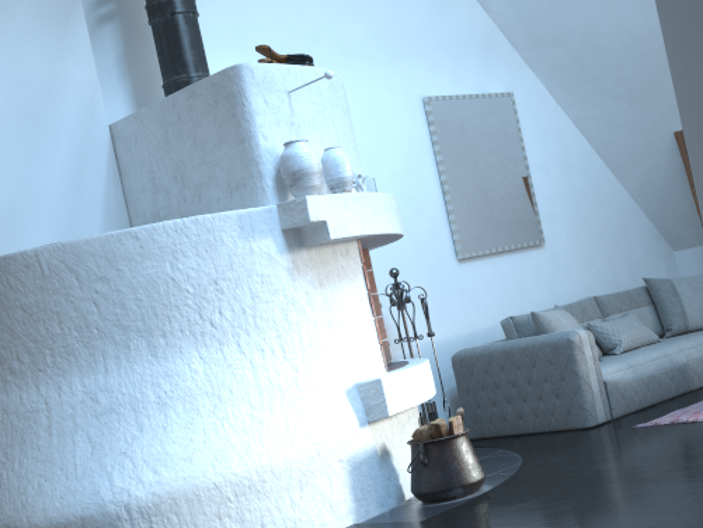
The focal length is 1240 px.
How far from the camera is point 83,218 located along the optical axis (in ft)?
22.3

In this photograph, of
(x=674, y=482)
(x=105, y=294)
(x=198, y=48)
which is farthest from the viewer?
(x=198, y=48)

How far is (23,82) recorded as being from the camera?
6728 millimetres

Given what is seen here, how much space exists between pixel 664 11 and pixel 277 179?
3.81 m

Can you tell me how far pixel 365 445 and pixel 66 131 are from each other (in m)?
2.37

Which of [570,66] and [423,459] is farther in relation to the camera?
[570,66]

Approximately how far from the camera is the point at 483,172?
362 inches

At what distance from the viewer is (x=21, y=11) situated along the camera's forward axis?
6797mm

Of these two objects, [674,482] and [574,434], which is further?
[574,434]

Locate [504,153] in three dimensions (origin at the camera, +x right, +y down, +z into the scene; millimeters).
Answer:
(1156, -830, 9377)

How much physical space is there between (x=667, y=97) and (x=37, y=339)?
5.52 m

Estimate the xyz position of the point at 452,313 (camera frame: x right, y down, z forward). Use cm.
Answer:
(72, 35, 878)

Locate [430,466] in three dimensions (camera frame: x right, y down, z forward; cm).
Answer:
(39, 100, 606)

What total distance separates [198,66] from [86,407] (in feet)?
7.58

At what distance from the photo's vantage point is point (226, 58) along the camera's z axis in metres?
7.87

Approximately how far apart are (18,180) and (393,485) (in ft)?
8.23

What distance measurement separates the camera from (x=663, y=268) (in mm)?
10520

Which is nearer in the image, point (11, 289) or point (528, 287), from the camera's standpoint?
point (11, 289)

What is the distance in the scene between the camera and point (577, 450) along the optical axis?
22.2 feet

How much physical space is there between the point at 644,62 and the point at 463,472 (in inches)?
172

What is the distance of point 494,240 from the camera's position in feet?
30.0

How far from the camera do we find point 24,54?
6.76 metres

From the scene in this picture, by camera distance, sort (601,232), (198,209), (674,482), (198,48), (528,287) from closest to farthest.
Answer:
(674,482), (198,209), (198,48), (528,287), (601,232)
